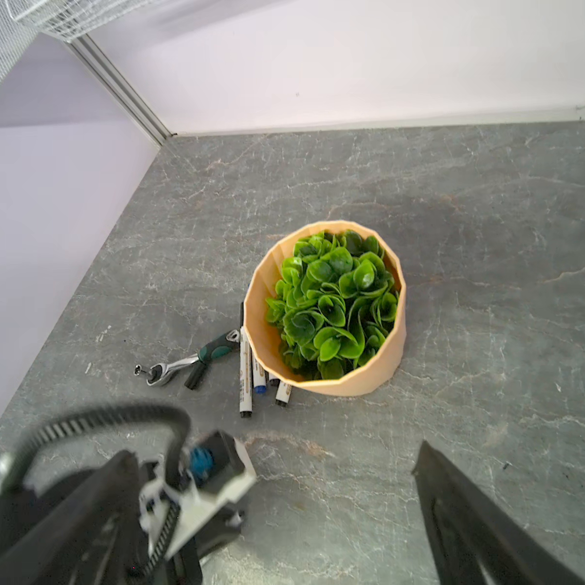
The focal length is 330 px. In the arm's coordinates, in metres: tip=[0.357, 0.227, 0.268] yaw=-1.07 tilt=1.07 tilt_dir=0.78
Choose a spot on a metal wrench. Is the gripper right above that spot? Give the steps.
Metal wrench: at (180, 363)
Spot straight below the gripper: (401, 481)
Gap right in the picture: about -0.264 m
Gap up in the picture: about 0.134 m
Picture right, in the arm's axes = (cos(yaw), sin(yaw)) = (cos(-1.07), sin(-1.07)) = (0.480, -0.877)
Picture up, in the arm's axes = (-sin(yaw), cos(yaw)) = (0.877, 0.480)
Move = gap right * picture right + gap up * picture up = -0.264 * (0.480, -0.877) + 0.134 * (0.877, 0.480) = (-0.009, 0.296) m
New position = tip + move = (0.357, 0.227) + (-0.009, 0.296) = (0.348, 0.523) m
Distance to move = sqrt((-0.009)^2 + 0.296^2) = 0.296 m
Lined up (within 0.02 m)? 0.296 >= 0.02, so no
